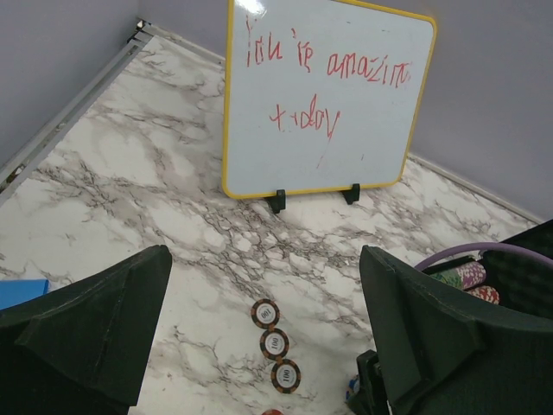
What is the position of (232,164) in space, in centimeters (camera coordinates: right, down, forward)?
(-6.7, -6.6, 47.8)

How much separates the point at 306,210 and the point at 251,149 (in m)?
0.148

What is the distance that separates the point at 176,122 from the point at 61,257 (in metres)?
0.271

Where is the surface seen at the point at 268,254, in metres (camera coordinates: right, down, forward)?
(-0.016, 0.063, 0.502)

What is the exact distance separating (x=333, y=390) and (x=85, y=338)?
1.395 ft

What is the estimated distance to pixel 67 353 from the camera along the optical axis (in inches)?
3.01

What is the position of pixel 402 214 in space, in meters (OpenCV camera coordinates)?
(0.235, 0.006, 0.646)

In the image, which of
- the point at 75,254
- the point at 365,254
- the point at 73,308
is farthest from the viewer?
the point at 75,254

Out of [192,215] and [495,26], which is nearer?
[192,215]

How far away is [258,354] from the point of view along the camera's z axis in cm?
42.8

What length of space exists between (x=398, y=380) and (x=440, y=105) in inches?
26.27

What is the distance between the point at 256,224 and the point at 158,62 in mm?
353

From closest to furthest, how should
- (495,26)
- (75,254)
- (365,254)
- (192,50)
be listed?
(365,254) → (75,254) → (495,26) → (192,50)

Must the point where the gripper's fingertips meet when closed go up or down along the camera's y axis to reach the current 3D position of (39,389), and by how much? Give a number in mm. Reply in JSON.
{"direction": "down", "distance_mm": 17}

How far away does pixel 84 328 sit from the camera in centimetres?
8.3

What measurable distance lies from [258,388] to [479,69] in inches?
24.28

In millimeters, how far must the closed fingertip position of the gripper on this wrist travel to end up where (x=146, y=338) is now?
56

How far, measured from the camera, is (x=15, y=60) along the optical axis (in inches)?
16.12

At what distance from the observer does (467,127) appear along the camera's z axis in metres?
0.677

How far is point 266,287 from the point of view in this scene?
1.561 ft

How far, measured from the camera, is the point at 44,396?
0.230 feet

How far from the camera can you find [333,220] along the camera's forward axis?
0.579 m

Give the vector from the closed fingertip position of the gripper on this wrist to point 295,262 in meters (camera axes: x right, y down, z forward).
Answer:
(0.032, 0.058, 0.364)

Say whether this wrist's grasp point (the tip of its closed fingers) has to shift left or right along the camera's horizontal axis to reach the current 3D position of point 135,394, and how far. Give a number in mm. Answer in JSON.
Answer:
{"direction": "left", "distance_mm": 42}

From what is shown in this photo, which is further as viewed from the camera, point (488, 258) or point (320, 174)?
point (488, 258)

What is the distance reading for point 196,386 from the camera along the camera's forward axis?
1.267ft
